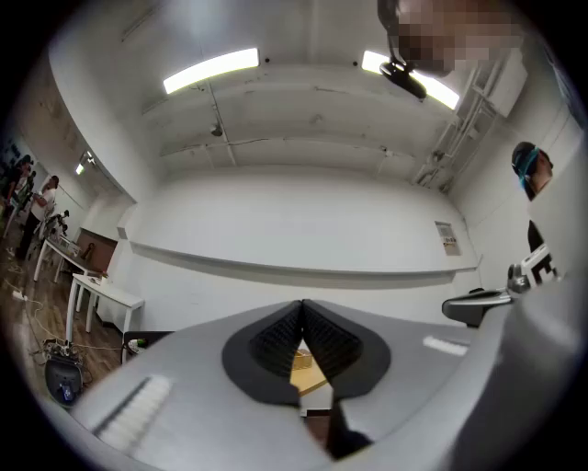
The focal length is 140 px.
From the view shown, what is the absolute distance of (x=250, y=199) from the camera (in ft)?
5.507

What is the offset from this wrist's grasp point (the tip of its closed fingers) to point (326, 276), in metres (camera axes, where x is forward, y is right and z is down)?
(1.249, 0.301, 0.377)

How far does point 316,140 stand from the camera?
159.0 cm

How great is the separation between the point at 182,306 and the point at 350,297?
1.789 m

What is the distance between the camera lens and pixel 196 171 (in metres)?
2.072

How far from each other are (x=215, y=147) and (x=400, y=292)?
3.129 metres

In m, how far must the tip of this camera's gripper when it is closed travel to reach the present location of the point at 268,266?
1.219

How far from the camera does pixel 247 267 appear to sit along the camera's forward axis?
140.8cm

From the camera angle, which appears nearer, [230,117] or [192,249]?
[192,249]

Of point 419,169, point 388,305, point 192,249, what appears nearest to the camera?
point 388,305

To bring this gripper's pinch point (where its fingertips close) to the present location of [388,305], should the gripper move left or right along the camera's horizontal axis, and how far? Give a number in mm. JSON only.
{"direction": "right", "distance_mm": 939}

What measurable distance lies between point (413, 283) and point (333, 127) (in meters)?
2.260

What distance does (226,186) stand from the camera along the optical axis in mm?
1818

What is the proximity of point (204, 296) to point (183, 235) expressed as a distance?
781 mm

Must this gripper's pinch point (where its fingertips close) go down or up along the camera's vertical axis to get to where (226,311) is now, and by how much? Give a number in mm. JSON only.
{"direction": "down", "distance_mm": 707}

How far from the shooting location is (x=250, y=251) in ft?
4.350

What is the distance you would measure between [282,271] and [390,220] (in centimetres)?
142.4

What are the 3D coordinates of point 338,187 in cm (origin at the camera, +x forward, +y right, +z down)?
(178.6, 57.4, -64.2)

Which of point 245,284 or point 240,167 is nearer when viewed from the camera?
point 245,284

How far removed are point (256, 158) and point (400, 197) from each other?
225.6cm

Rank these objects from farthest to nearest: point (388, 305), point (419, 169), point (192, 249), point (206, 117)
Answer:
point (419, 169), point (206, 117), point (192, 249), point (388, 305)

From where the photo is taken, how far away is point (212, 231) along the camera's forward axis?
1445 mm

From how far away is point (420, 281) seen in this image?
4.201ft

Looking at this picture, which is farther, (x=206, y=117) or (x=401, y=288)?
(x=206, y=117)

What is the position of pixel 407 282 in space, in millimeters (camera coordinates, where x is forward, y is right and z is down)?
(1283, 1268, 556)

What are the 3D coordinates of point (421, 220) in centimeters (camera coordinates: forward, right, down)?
(153.3, 173.6, -19.4)

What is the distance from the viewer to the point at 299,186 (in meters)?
1.788
